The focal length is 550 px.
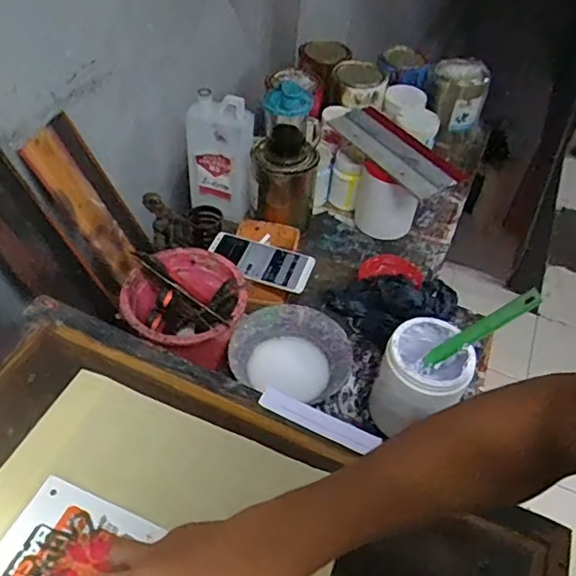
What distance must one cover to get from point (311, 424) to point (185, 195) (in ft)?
1.78

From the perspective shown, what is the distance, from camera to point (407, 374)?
60.9 cm

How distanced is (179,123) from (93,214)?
257 mm

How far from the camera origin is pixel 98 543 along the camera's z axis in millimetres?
461

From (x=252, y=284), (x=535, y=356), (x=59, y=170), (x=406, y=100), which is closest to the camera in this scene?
(x=59, y=170)

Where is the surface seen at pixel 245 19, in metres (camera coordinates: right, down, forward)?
(-0.085, -0.531, 1.096)

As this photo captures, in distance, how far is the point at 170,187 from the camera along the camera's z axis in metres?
0.95

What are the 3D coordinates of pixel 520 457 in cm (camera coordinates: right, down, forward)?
(15.9, 11.6, 37.8)

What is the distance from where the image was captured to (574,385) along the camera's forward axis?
1.297ft

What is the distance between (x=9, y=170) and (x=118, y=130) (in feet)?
0.87

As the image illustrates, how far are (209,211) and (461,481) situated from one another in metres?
0.60

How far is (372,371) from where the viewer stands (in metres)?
0.77

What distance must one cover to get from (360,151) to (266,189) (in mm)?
165

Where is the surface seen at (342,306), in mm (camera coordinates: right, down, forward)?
(80, 27, 809)

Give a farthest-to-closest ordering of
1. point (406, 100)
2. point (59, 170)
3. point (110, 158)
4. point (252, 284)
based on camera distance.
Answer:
point (406, 100) > point (110, 158) > point (252, 284) > point (59, 170)

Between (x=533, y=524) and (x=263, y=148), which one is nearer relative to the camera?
(x=533, y=524)

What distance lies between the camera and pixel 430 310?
0.78m

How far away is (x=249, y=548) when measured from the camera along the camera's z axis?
0.36m

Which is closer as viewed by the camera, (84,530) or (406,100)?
(84,530)

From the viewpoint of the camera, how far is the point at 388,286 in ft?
2.64

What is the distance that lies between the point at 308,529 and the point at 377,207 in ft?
2.17

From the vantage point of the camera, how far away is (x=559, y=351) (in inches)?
70.80

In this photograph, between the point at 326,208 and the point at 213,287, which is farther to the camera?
the point at 326,208
